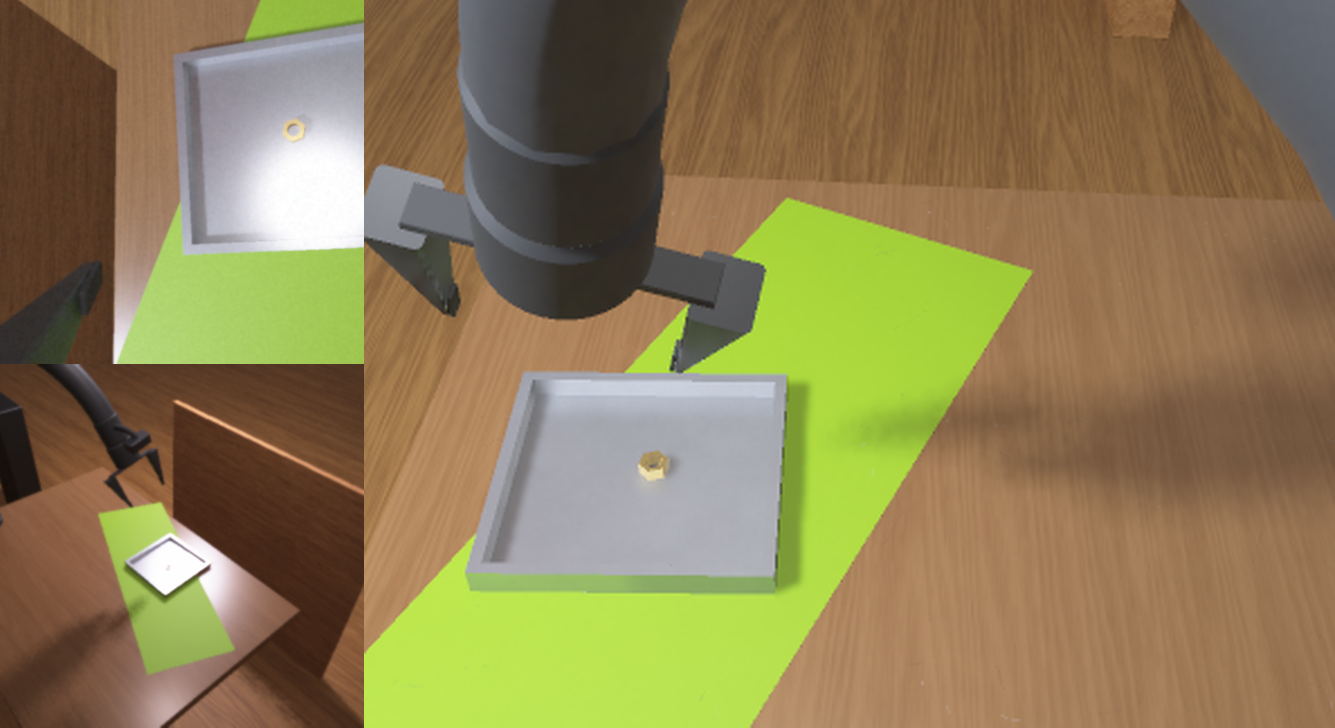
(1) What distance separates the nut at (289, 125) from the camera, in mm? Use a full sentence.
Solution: The nut at (289, 125) sits 339 mm from the camera.
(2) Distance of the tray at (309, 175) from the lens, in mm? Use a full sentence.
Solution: From where the picture was taken, the tray at (309, 175) is about 338 mm away.
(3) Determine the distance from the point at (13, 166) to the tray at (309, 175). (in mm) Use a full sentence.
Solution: From the point at (13, 166) to the tray at (309, 175) it is 612 mm.
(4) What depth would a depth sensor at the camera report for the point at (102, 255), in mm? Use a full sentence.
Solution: The range from the camera to the point at (102, 255) is 1086 mm.
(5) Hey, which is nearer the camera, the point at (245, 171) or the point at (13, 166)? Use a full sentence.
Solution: Between the point at (245, 171) and the point at (13, 166), the one that comes first in depth is the point at (245, 171).
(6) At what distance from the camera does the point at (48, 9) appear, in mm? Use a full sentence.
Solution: The distance between the camera and the point at (48, 9) comes out to 1320 mm.
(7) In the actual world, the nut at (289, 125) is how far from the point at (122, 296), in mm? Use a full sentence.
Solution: In the real scene, the nut at (289, 125) and the point at (122, 296) are separated by 203 mm, point to point.
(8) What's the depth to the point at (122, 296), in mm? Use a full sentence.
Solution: The camera is separated from the point at (122, 296) by 383 mm.
